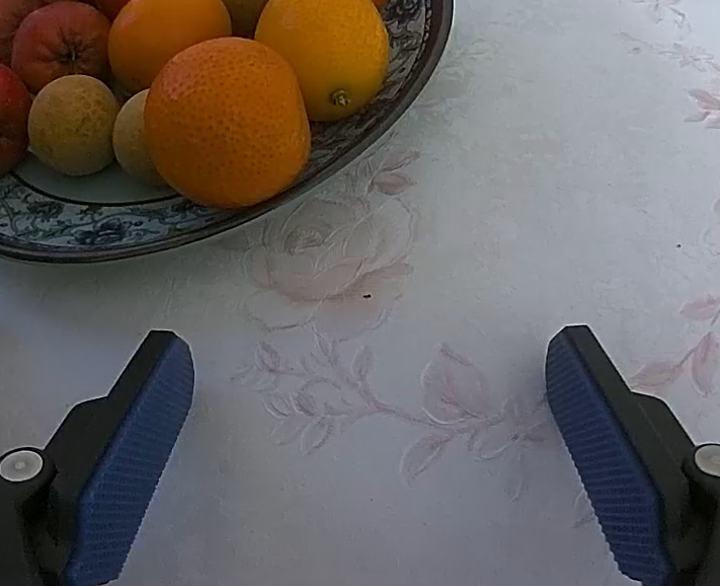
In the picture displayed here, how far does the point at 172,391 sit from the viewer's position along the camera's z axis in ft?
0.364

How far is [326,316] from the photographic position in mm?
137

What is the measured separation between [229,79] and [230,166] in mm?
17

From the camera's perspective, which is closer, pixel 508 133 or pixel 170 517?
pixel 170 517

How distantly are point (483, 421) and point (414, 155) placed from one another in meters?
0.070

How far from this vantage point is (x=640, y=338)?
0.126m

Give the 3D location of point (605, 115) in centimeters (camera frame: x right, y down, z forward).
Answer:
(6.7, -4.7, 15.6)

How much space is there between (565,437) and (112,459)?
0.078 meters

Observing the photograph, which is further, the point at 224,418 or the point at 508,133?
the point at 508,133

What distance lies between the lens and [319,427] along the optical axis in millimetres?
125

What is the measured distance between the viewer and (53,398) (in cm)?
13.0

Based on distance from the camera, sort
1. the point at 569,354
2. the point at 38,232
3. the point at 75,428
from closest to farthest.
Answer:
the point at 75,428
the point at 569,354
the point at 38,232

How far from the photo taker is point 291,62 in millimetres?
132

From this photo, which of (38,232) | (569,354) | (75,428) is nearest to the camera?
(75,428)

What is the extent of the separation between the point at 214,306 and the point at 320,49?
0.206 ft

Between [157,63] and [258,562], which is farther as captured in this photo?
[157,63]

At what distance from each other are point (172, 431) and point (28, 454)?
3.4 centimetres

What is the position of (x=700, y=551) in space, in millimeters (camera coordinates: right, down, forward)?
(42, 34, 65)

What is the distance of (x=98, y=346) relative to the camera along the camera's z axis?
5.35 inches

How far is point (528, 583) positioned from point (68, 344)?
4.40 inches

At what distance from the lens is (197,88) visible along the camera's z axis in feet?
0.373

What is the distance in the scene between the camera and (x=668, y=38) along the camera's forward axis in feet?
0.552

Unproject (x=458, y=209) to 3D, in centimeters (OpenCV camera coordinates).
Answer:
(2.3, -2.0, 14.7)
